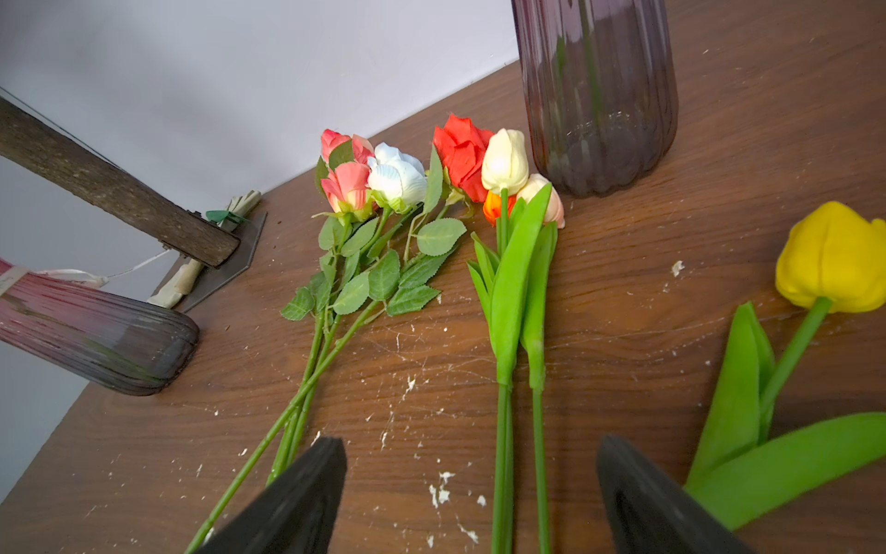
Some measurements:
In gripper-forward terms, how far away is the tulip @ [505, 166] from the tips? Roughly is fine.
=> Around 0.17 meters.
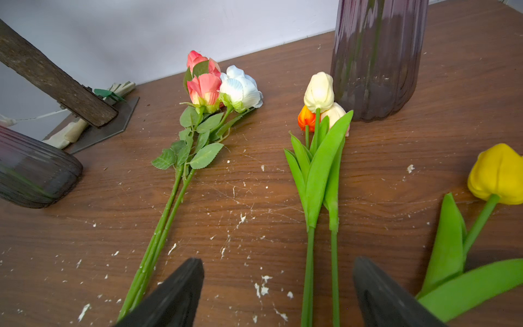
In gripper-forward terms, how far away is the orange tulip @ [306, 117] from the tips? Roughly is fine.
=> Around 0.19 meters.
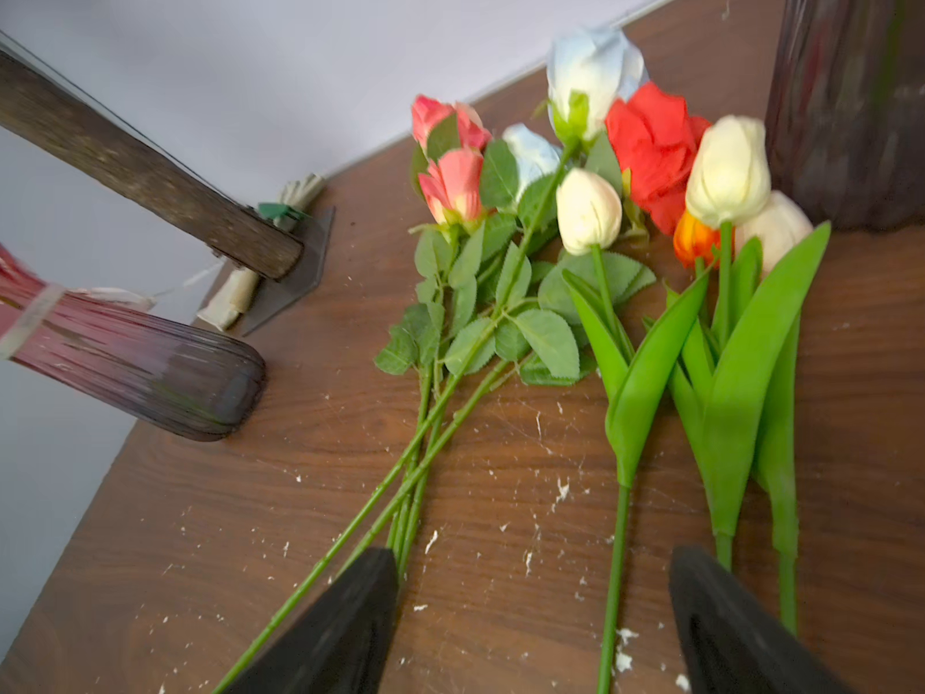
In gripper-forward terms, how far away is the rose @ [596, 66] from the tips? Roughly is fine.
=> Around 0.24 meters.
